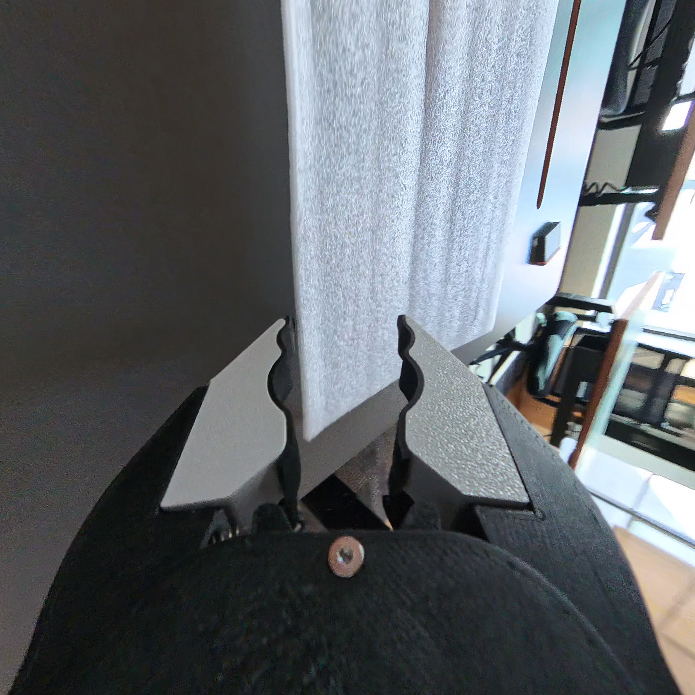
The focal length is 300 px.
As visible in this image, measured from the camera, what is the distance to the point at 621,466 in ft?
11.03

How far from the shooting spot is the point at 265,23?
4.55 inches

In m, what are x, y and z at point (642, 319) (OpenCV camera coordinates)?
(1.309, -0.125, 1.321)

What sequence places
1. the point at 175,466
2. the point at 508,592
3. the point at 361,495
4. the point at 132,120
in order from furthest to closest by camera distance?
the point at 361,495, the point at 132,120, the point at 175,466, the point at 508,592

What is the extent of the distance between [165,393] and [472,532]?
12.7 cm

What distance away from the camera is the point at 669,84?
80.5cm

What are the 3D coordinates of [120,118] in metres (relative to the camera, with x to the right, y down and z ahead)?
(-0.072, -0.073, 0.097)

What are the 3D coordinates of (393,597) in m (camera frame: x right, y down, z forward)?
(0.007, 0.038, 0.046)

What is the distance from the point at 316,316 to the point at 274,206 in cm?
6.1

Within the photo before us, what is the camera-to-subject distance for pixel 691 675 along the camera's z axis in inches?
131.30

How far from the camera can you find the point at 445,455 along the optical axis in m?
0.07

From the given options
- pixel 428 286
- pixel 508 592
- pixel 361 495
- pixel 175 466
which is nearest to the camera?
pixel 508 592

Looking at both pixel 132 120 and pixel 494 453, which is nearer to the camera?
pixel 494 453

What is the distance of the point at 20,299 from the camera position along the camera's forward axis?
0.10 meters

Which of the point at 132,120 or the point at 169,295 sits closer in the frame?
the point at 132,120

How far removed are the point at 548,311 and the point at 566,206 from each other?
295.5 cm

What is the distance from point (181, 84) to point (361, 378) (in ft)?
0.57

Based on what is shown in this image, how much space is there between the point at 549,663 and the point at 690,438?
348.6cm

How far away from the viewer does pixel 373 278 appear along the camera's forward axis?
0.640ft

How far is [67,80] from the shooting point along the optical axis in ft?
0.29

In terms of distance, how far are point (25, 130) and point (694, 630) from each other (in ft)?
18.76

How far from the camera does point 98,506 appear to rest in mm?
62

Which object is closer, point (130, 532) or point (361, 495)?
point (130, 532)
